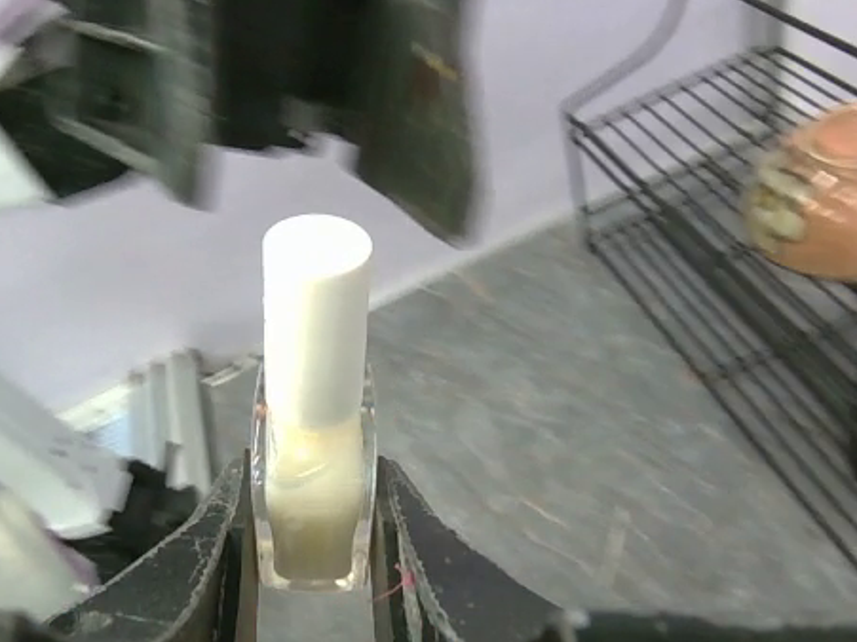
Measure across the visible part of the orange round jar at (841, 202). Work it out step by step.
Actual size ~ 11.5 cm
Endpoints: (841, 107), (841, 280)
Apparent size = 280 - 107 = 173 px
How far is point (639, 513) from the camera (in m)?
0.574
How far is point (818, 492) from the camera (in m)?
0.531
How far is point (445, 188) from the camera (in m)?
0.156
